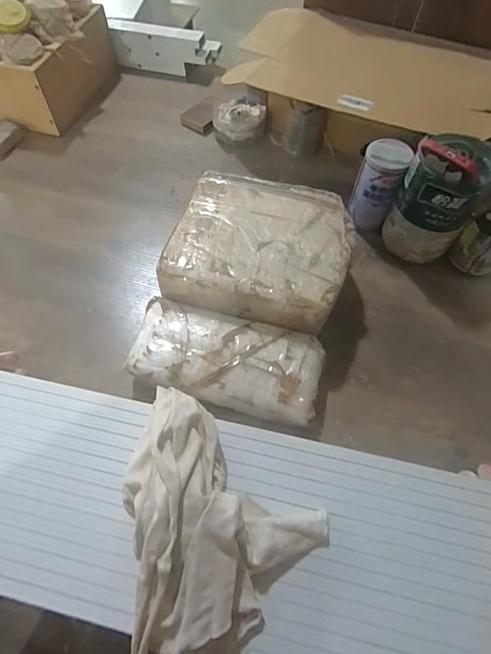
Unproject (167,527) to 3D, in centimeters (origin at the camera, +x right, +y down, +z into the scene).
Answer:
(-5.8, 14.9, 28.4)

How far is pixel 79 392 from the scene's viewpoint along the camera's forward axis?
0.40 metres

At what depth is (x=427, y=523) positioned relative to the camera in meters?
0.35

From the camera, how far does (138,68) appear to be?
33.62 inches

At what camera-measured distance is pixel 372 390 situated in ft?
1.66

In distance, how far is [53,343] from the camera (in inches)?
20.63

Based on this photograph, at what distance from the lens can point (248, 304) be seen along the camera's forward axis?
1.551ft

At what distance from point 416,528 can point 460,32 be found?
86.1 centimetres

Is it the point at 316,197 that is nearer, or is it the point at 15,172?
the point at 316,197

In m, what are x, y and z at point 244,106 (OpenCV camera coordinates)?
(-0.002, -0.428, 0.750)

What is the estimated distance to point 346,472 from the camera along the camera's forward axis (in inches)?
14.52

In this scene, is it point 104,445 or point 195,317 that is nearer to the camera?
point 104,445

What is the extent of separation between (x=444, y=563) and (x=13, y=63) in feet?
3.02

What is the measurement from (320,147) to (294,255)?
13.53 inches

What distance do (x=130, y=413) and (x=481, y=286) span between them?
53.0 cm

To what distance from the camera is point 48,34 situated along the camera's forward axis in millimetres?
689

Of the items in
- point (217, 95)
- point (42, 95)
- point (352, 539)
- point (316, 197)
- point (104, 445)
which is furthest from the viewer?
point (217, 95)

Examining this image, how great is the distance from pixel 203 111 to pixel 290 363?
57.2cm

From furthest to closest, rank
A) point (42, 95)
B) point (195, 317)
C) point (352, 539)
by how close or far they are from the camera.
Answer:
point (42, 95) → point (195, 317) → point (352, 539)

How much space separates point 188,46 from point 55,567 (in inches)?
36.80

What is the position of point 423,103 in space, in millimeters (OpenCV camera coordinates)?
(283, -357, 627)

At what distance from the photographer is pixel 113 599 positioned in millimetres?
311

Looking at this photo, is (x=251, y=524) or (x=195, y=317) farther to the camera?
(x=195, y=317)
